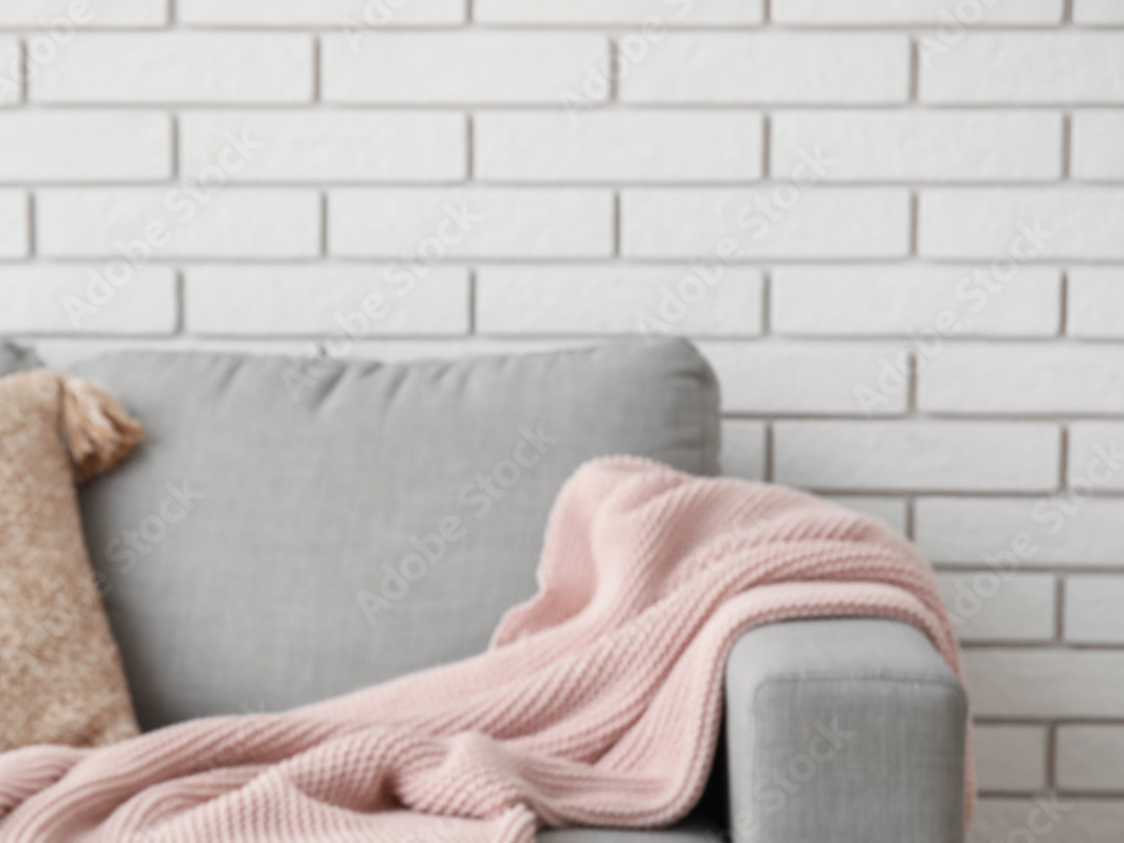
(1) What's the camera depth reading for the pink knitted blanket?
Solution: 185cm
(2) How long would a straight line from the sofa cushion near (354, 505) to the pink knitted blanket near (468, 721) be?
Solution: 25cm
